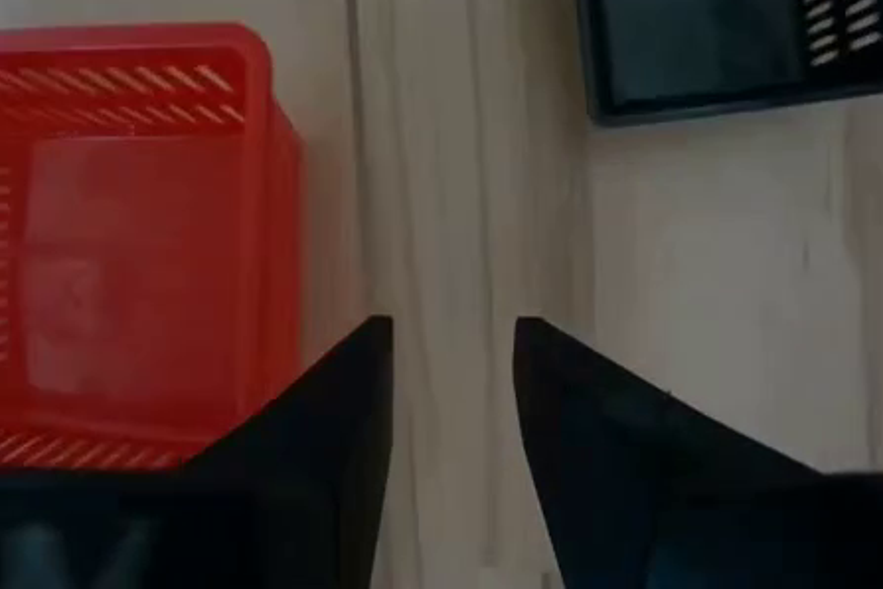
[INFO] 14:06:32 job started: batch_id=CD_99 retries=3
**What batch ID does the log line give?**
CD_99

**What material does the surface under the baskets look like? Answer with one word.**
Wood

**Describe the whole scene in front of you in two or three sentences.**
The view looks down on a pale, wood-grained surface in dim light. A red plastic basket with slotted sides is on the left, partly cut off, and the corner of a dark basket shows at the top right. Two dark gripper fingers reach in from the bottom, with nothing held between them.

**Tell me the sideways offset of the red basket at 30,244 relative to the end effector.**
200mm to the left

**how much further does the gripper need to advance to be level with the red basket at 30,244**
202mm

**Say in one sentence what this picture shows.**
A red plastic basket and part of a dark basket sit on a pale wooden surface, with the two dark fingers of a gripper in the foreground.

